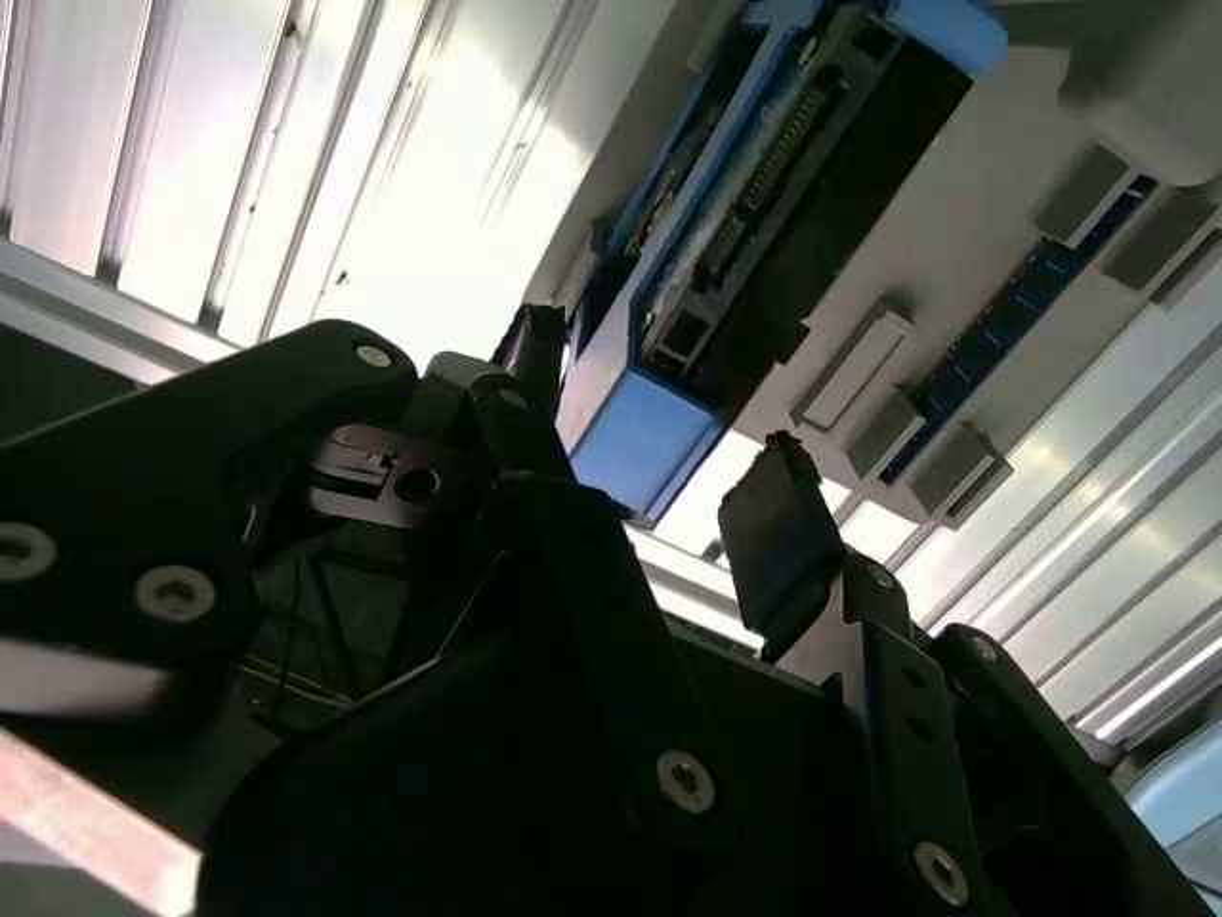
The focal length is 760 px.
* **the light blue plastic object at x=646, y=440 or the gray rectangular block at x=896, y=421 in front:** The light blue plastic object
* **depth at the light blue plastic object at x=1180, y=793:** 40 centimetres
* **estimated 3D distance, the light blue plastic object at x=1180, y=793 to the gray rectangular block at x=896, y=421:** 29 centimetres
